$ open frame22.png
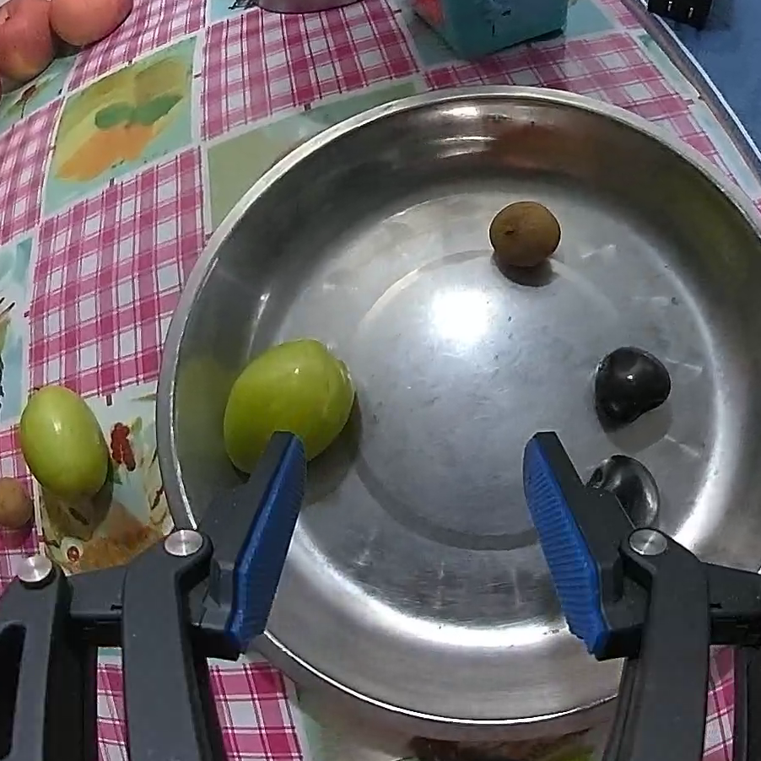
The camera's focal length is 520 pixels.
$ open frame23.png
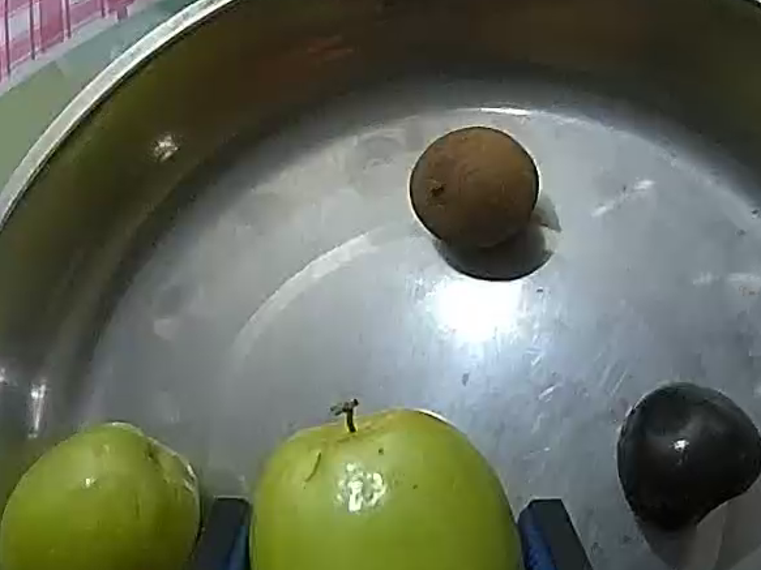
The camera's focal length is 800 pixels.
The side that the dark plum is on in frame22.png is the right.
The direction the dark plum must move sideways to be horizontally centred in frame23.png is left.
